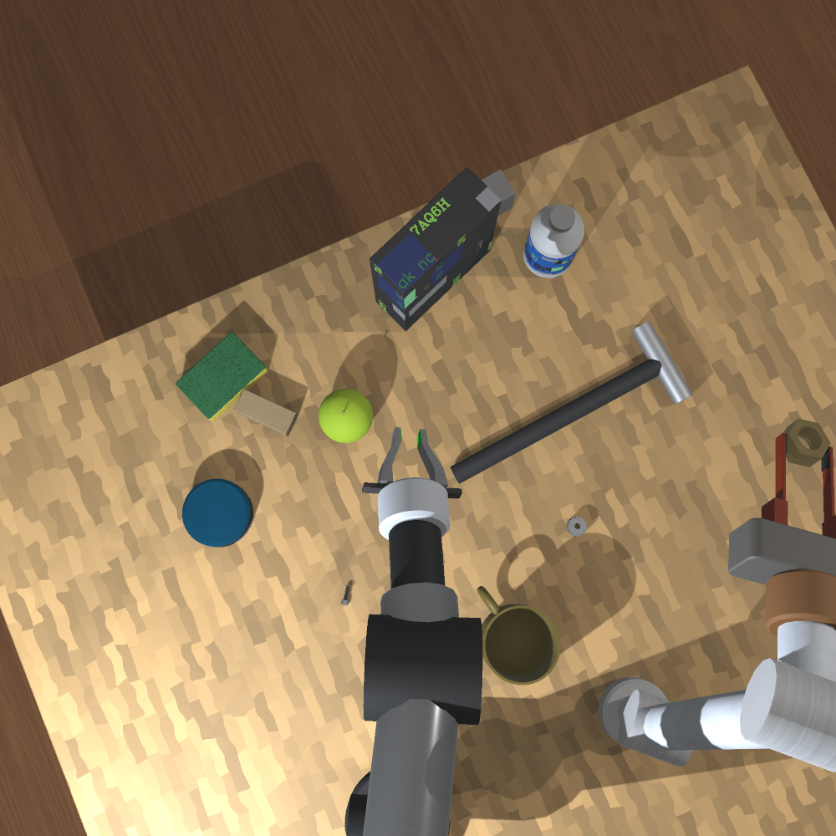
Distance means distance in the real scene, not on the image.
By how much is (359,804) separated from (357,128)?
1563 mm

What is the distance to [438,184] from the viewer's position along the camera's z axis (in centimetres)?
225.9

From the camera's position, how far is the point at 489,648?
1.294m

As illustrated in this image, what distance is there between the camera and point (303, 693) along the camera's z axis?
1.290 meters

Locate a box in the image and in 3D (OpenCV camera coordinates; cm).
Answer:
[435, 248], at (2.0, -19.3, 117.9)

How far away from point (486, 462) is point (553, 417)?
0.339 ft

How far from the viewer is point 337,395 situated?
1.291 m

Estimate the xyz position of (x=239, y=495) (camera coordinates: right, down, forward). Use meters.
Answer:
(-0.223, 0.097, 1.292)

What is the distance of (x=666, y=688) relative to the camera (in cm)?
129.1

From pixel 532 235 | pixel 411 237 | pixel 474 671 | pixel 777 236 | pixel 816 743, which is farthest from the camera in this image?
pixel 777 236

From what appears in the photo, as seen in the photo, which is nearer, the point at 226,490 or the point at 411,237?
the point at 411,237

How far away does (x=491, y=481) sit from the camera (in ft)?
4.363

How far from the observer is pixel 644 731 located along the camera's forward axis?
3.650ft

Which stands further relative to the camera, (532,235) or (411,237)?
(532,235)

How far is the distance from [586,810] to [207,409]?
685 millimetres

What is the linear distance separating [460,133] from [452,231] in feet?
3.840

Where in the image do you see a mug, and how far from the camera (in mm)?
(518,641), 1296 mm

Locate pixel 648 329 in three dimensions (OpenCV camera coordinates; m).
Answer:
(0.297, -0.114, 1.333)

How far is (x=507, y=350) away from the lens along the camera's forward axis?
1.356 m
